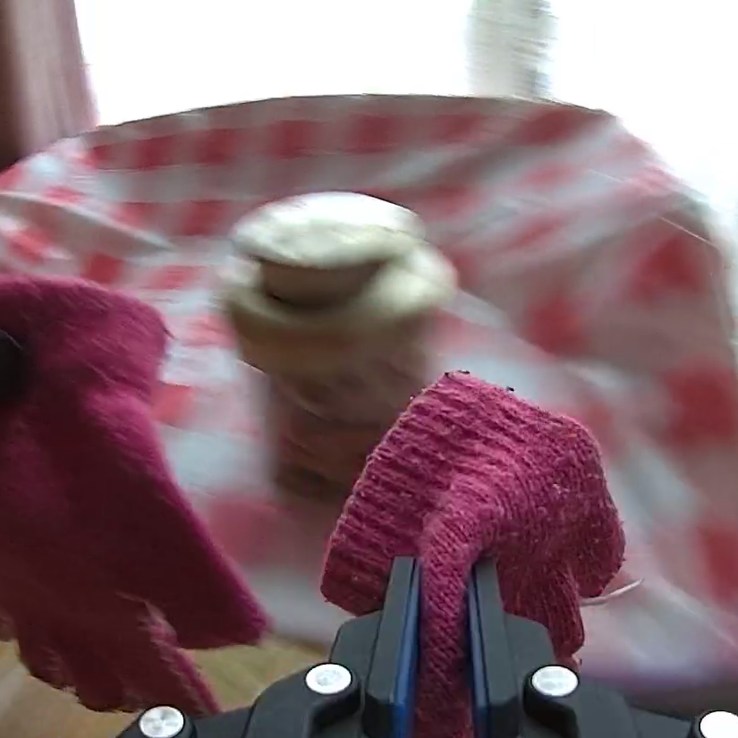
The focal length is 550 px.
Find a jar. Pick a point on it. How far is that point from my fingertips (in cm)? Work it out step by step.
Where the fingertips would meet: pixel (449, 585), depth ≈ 12.9 cm
Jar: pixel (335, 290), depth ≈ 27.4 cm
Ahead = object depth - fingertip depth = 27.4 - 12.9 = 14.5 cm
Right of the fingertips ≈ -5.7 cm
Down from the fingertips ≈ -11.0 cm
Straight-line distance = sqrt(ahead^2 + right^2 + down^2) = sqrt(14.5^2 + (-5.7)^2 + (-11.0)^2) = 19.1 cm
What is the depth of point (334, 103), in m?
0.623
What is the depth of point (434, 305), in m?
0.302
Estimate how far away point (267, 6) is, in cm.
57.9
